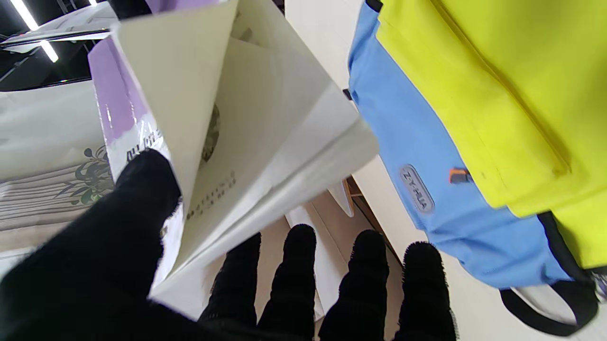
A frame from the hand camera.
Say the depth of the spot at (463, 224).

roughly 26.6 centimeters

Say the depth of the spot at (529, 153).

roughly 18.2 centimeters

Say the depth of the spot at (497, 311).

roughly 30.6 centimeters

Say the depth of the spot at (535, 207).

roughly 19.4 centimeters

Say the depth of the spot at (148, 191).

roughly 7.2 centimeters

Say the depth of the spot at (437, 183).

roughly 29.0 centimeters

